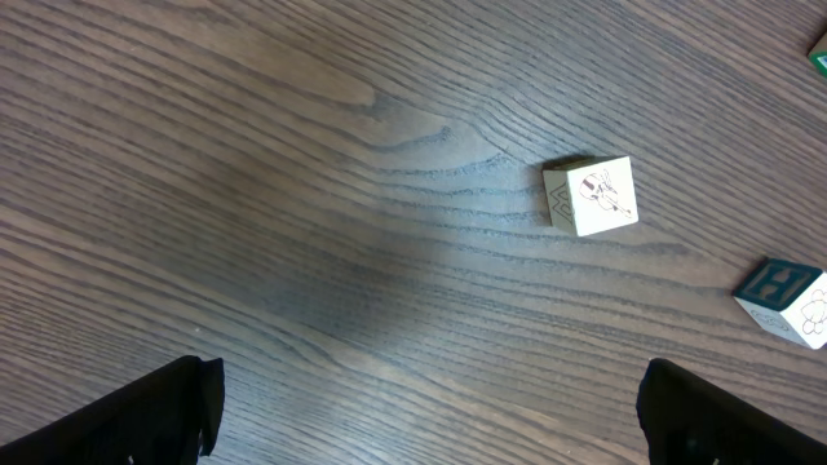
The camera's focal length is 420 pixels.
Prompt: Distance from the jaw tips to the cube at 782,292 along the approach axis?
Response: 11.1 cm

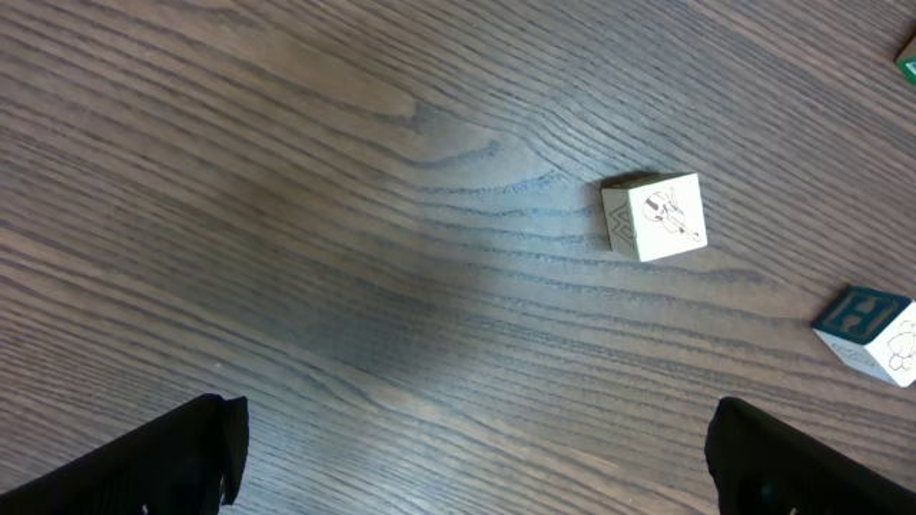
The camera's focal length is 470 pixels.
Prompt: Distance from the jaw tips to the drawn-on cube at 866,324 along the approach axis?
Response: 11.0 cm

